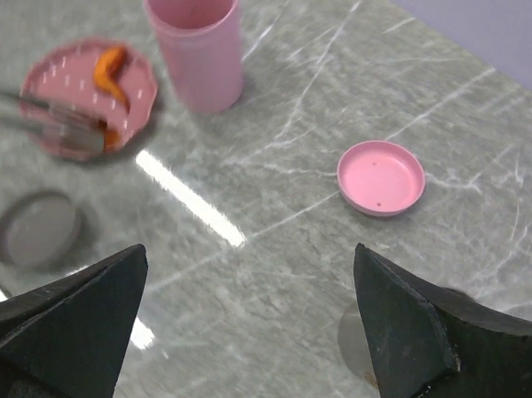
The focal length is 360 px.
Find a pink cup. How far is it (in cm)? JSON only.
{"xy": [195, 23], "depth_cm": 46.9}
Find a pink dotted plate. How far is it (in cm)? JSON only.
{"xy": [381, 178], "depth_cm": 49.5}
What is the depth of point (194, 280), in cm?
46.0
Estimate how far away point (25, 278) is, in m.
0.46
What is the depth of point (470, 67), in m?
0.56
